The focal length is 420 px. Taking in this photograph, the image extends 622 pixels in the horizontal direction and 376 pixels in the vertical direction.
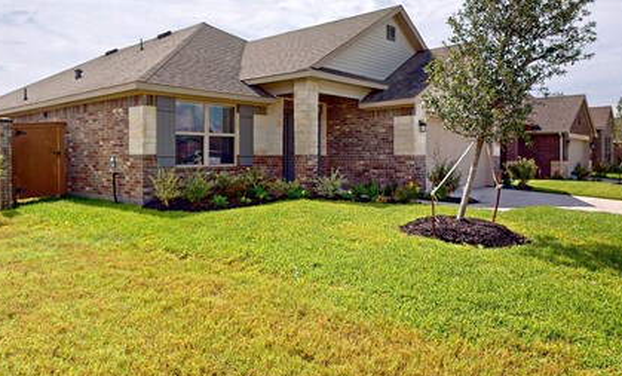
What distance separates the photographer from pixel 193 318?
4113 mm

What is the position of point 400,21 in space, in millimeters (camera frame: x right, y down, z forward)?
(3251, -6086, 15030)

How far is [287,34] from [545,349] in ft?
49.2

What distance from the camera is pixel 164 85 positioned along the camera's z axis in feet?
33.4

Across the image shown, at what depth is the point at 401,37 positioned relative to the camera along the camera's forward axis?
1543 centimetres

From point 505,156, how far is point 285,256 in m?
17.1

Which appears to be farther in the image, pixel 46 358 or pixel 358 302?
pixel 358 302

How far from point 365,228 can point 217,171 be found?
5852 millimetres

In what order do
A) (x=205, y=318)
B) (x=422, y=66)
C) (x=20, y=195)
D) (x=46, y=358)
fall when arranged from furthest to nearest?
(x=422, y=66) → (x=20, y=195) → (x=205, y=318) → (x=46, y=358)

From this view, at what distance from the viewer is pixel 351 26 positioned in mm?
14437

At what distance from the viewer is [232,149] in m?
12.5

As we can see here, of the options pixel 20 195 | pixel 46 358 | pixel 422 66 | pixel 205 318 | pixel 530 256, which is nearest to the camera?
pixel 46 358

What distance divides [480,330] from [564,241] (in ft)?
13.9

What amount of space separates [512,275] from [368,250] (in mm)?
1911

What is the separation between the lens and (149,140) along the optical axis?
10422 mm

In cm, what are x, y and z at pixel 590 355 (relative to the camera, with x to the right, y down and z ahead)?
(223, 133, 349)

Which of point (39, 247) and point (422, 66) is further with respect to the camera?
point (422, 66)

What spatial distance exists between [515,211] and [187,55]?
33.2 ft

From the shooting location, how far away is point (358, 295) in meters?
4.69

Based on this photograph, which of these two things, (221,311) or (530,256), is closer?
(221,311)

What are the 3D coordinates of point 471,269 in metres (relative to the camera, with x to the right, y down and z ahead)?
(2.03, 1.02, 5.45)

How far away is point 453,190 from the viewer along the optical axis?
13.2 metres

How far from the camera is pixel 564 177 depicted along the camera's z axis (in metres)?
22.3
